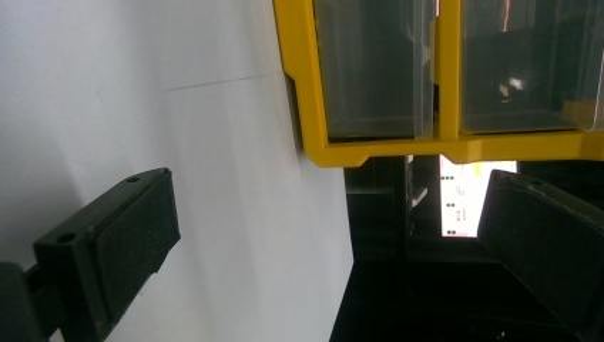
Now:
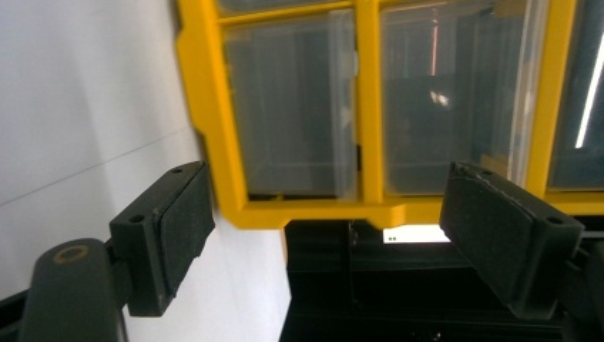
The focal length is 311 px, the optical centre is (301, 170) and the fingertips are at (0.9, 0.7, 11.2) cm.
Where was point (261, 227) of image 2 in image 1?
[341, 164]
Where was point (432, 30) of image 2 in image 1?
out of view
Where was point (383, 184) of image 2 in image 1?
[460, 123]
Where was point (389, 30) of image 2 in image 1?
out of view
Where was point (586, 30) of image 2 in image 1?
out of view
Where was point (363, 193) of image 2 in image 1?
[440, 131]
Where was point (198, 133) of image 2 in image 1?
[289, 77]
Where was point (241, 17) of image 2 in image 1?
out of view
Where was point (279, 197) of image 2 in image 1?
[358, 139]
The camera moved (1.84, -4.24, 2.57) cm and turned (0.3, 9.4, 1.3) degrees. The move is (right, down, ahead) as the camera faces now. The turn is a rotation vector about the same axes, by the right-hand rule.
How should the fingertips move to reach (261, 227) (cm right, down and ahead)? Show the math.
Same point in image 1: (341, 164)
Lens distortion: small
Without the rotation = (341, 164) rotated by (-0.3, -9.4, -1.3) degrees = (290, 165)
Parallax in y = 165 − 227 = -62 px
Pixels from centre = 165 − 170 = -5 px
Depth = (focal length × move down − pixels from centre × move ahead) / parallax = (311 × (-4.24) − (-5) × 2.57) / (-62) = (-1318.64 − (-12.85)) / (-62) = -1305.79 / (-62) = 21.1 cm
Right of the camera = (x − centre x) × depth / focal length = (261 − 301) × 21.1 / 311 = -2.7 cm
Down from the camera = (y − centre y) × depth / focal length = (227 − 170) × 21.1 / 311 = 3.9 cm
Offset = (right, down, depth) − fingertips = (-2.7, 3.9, 21.1) − (0.9, 0.7, 11.2) = (-3.6, 3.2, 9.9) cm
Is that point where the fingertips would close? no
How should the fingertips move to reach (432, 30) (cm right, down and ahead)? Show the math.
Same point in image 1: out of view, so can't triangulate
Depth ≈ 17.0 cm
Right of the camera = (x − centre x) × depth / focal length = (432 − 301) × 17.0 / 311 = 7.2 cm
Down from the camera = (y − centre y) × depth / focal length = (30 − 170) × 17.0 / 311 = -7.7 cm
Offset = (right, down, depth) − fingertips = (7.2, -7.7, 17.0) − (0.9, 0.7, 11.2) = (6.3, -8.4, 5.8) cm
Is that point where the fingertips would close? no
